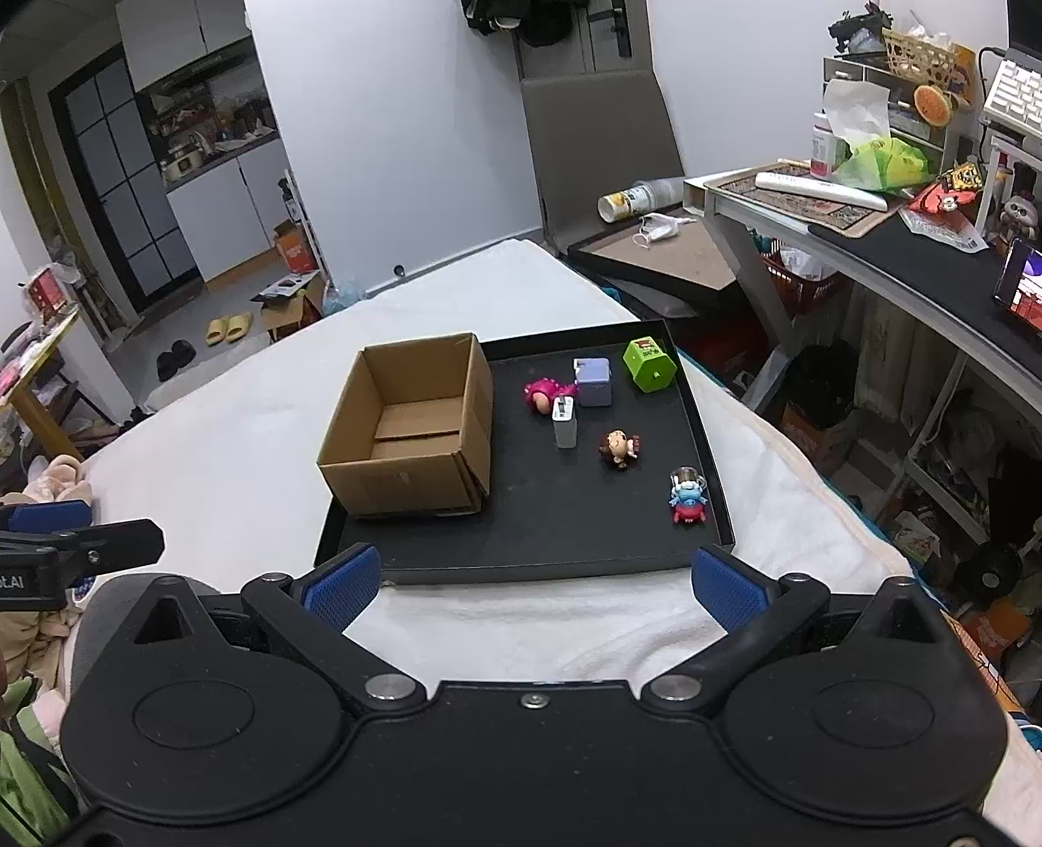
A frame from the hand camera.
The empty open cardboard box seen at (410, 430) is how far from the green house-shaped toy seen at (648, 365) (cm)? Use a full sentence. Taking depth into account, the green house-shaped toy and the empty open cardboard box are 30.9 centimeters apart.
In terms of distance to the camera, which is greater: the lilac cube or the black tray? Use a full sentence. For the lilac cube versus the black tray, the deeper object is the lilac cube.
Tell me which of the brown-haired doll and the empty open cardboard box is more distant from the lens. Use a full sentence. Ranking the brown-haired doll and the empty open cardboard box by depth, the farther comes out as the empty open cardboard box.
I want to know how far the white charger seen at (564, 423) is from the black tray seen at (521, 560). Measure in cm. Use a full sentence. In the real scene, the white charger and the black tray are separated by 15.9 centimeters, point to point.
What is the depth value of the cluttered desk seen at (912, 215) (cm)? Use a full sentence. Measured from the camera, the cluttered desk is 41.8 centimeters away.
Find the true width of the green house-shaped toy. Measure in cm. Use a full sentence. The green house-shaped toy is approximately 5.4 centimeters in width.
